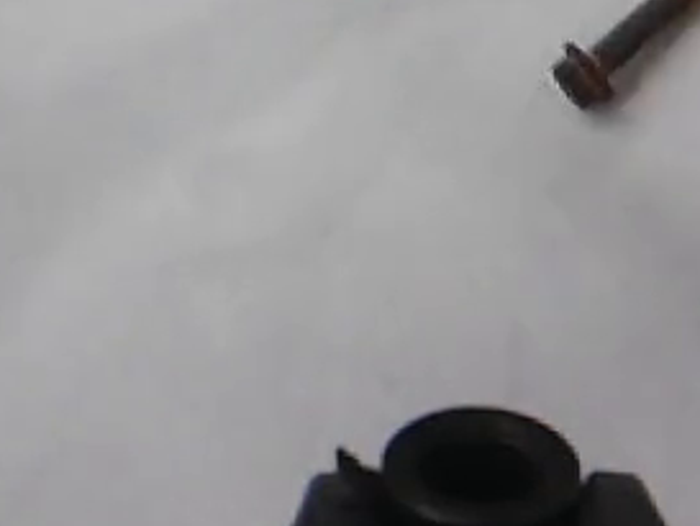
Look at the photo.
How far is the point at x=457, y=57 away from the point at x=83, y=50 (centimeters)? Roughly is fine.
15 cm

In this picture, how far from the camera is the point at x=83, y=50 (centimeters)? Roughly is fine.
46 cm

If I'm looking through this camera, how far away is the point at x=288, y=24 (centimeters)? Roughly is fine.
42 cm

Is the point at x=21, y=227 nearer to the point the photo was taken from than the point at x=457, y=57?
No

